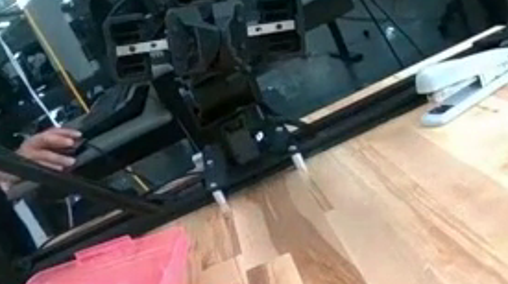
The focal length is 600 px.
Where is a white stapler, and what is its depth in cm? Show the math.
Position in the image: (460, 82)
Edge pixels: (458, 59), (472, 105)
Size in the image = sqrt((472 - 458)^2 + (105 - 59)^2) = 48 px
Physical size ≈ 5.4 cm
Distance from the camera = focal length * physical size / size in the image = 600 * 5.4 / 48 = 67.5 cm
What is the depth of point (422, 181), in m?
0.554
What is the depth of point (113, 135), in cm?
116.5
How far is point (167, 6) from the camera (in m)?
0.604
